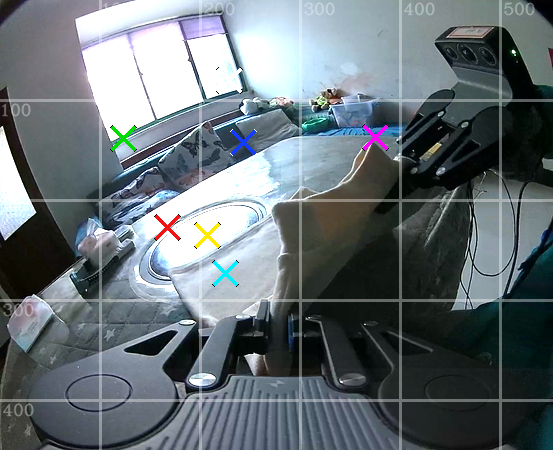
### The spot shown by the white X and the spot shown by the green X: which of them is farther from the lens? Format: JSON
{"value": "spot shown by the white X"}

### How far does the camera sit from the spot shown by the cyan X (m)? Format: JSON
{"value_m": 0.33}

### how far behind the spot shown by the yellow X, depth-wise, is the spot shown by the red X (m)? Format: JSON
{"value_m": 0.10}

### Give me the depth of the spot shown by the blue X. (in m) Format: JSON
{"value_m": 2.42}

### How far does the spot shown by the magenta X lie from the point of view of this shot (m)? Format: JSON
{"value_m": 0.71}

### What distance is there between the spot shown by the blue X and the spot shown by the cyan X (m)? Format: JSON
{"value_m": 2.37}

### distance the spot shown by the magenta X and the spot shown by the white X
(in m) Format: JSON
{"value_m": 3.15}

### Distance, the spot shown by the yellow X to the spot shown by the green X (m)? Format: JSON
{"value_m": 2.73}

